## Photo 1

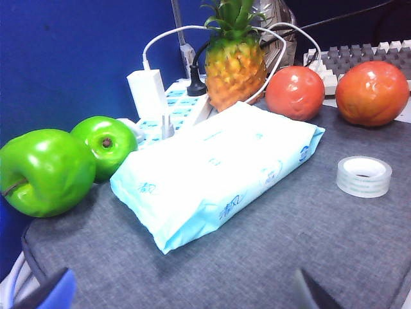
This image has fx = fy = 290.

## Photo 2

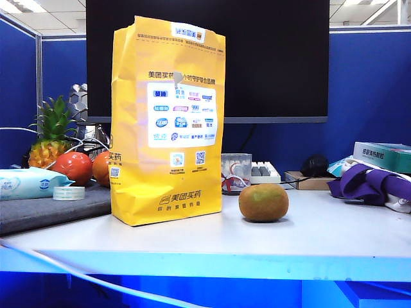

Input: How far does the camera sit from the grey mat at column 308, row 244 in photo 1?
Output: 23.8 centimeters
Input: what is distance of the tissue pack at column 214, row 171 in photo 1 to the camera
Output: 26.8 centimeters
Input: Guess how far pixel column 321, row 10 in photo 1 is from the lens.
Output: 55.8 centimeters
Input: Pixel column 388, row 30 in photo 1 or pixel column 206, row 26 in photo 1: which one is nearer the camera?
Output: pixel column 206, row 26 in photo 1
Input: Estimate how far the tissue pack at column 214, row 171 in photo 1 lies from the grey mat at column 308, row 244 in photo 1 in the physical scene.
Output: 10.0 centimeters
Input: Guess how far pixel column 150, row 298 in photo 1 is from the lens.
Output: 21.6 centimeters
